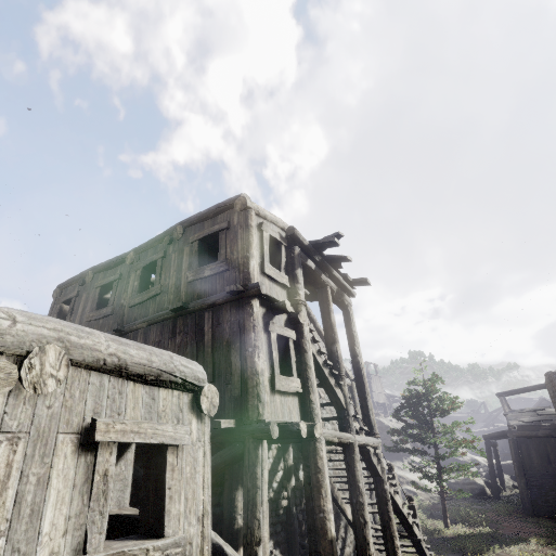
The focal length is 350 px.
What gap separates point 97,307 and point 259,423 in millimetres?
7443

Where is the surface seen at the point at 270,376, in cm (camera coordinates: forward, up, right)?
(729, -211, -18)

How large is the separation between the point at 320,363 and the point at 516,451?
23200 millimetres

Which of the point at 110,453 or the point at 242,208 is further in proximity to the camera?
the point at 242,208

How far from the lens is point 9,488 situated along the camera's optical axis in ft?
8.35

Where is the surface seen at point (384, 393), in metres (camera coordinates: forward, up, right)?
(50.12, -16.70, 14.99)

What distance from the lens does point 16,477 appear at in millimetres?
2607

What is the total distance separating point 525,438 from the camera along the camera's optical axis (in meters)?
24.7

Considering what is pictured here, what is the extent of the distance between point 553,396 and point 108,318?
27001 millimetres

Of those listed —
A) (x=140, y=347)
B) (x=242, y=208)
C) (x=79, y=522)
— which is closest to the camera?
(x=79, y=522)

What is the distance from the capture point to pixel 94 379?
11.3 ft

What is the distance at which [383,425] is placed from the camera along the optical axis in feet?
118

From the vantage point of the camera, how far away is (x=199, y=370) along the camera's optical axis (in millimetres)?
4835

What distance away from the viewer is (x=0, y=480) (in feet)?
8.25

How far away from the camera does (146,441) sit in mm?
3620

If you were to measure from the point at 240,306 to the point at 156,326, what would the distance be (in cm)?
267

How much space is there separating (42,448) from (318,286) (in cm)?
966

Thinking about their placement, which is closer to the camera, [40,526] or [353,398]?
[40,526]

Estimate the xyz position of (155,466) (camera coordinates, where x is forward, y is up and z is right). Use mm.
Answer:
(3901, -2212, -1441)

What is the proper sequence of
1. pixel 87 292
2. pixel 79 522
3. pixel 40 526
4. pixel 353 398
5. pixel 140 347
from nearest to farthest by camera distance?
pixel 40 526, pixel 79 522, pixel 140 347, pixel 87 292, pixel 353 398

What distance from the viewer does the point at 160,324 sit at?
8725 mm

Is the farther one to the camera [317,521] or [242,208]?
[242,208]

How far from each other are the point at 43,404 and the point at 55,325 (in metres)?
0.73
